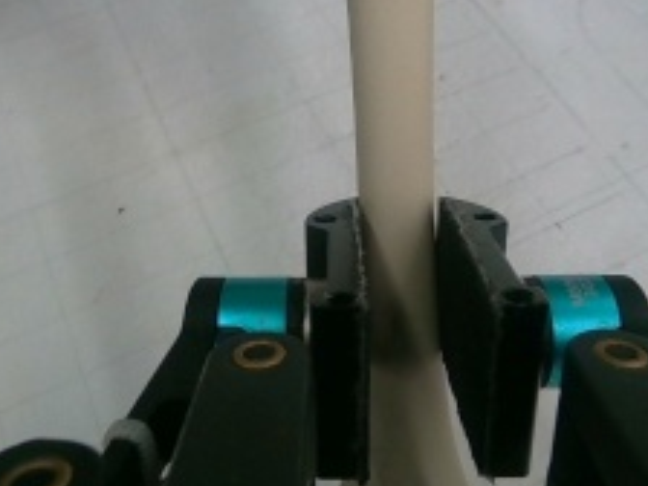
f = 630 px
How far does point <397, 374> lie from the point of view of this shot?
Close to 0.104 m.

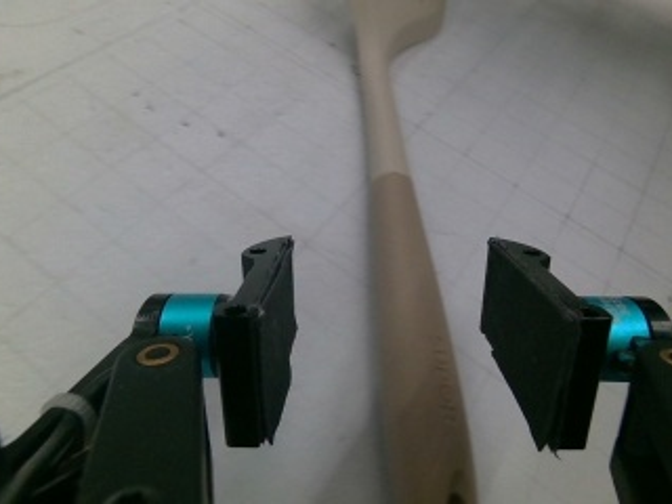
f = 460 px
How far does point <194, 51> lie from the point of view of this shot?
Close to 0.202 m.

